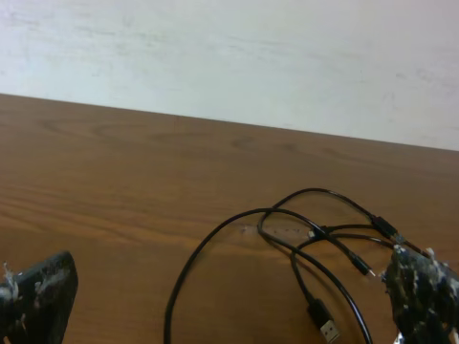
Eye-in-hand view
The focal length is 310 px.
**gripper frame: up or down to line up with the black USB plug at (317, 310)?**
Move down.

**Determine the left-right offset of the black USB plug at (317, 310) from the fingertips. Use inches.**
Something like 3.1 in right.

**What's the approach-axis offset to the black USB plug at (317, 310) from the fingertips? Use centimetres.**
Close to 12.1 cm.

